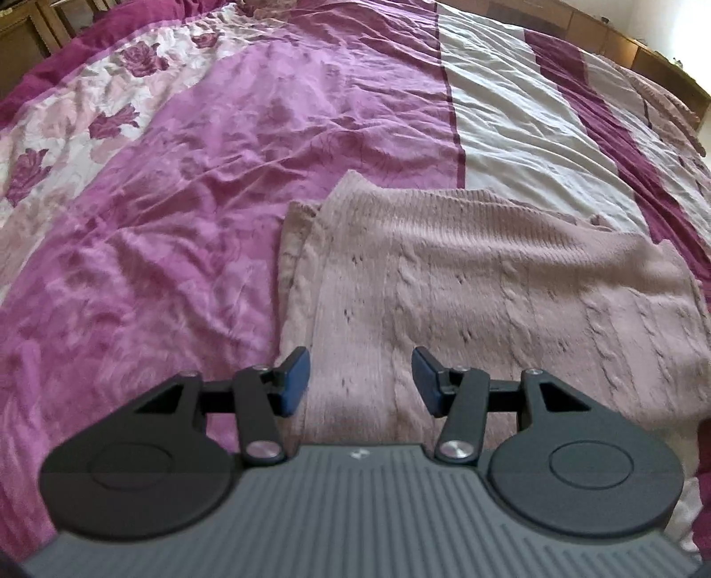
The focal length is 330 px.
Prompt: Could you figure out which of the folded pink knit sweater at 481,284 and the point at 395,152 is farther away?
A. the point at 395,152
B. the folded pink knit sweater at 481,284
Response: A

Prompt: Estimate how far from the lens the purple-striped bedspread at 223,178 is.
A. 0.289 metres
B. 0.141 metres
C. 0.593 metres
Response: A

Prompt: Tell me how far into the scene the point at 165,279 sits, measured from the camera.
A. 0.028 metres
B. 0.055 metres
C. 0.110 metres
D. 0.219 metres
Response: D

